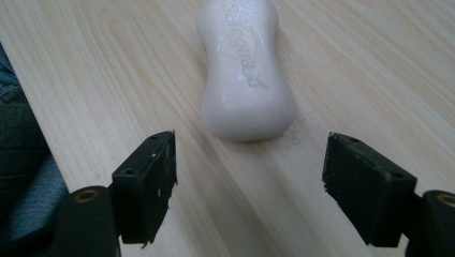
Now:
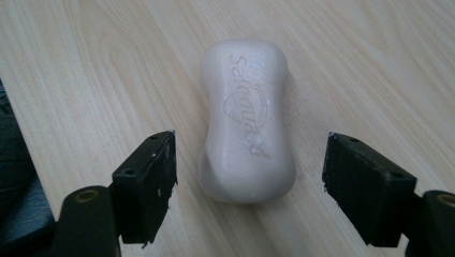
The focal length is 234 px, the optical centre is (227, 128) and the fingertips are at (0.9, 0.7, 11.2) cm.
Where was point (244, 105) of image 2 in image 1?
[239, 44]
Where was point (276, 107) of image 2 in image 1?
[270, 46]
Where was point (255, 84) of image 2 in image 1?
[249, 26]
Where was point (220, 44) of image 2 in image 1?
out of view
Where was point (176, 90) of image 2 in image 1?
[174, 52]
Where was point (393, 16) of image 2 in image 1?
out of view
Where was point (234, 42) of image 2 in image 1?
out of view
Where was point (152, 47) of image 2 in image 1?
[149, 17]
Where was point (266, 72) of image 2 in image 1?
[258, 15]
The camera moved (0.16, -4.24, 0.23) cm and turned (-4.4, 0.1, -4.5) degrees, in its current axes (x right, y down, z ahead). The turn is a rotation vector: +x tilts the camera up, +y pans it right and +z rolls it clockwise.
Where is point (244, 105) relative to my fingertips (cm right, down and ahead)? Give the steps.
Same point in image 1: (239, 44)
Lens distortion: small
Without the rotation = (239, 44) rotated by (4.4, -0.1, 4.5) degrees = (246, 24)
Parallax in y = 24 - 105 = -81 px
Pixels from centre = 24 - 128 = -104 px
Depth = (focal length × move down - pixels from centre × move ahead) / parallax = (234 × (-4.24) - (-104) × 0.23) / (-81) = (-992.16 - (-23.92)) / (-81) = -968.24 / (-81) = 12.0 cm
Right of the camera = (x - centre x) × depth / focal length = (244 - 227) × 12.0 / 234 = 0.9 cm
Down from the camera = (y - centre y) × depth / focal length = (105 - 128) × 12.0 / 234 = -1.2 cm
From the fingertips = (right, down, depth) - fingertips = (0.9, -1.2, 12.0) - (0.9, 0.7, 11.2) = (0.0, -1.9, 0.8) cm
If I closed now, would that point be between the fingertips? maybe
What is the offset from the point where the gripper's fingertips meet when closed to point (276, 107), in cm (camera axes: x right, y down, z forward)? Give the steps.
Same point in image 1: (270, 46)
Lens distortion: small
Without the rotation = (270, 46) rotated by (4.4, -0.1, 4.5) degrees = (278, 29)
Parallax in y = 29 - 107 = -78 px
Pixels from centre = 29 - 128 = -99 px
Depth = (focal length × move down - pixels from centre × move ahead) / parallax = (234 × (-4.24) - (-99) × 0.23) / (-78) = (-992.16 - (-22.77)) / (-78) = -969.39 / (-78) = 12.4 cm
Right of the camera = (x - centre x) × depth / focal length = (276 - 227) × 12.4 / 234 = 2.6 cm
Down from the camera = (y - centre y) × depth / focal length = (107 - 128) × 12.4 / 234 = -1.1 cm
From the fingertips = (right, down, depth) - fingertips = (2.6, -1.1, 12.4) - (0.9, 0.7, 11.2) = (1.7, -1.8, 1.2) cm
If I closed now, would that point be between the fingertips? no
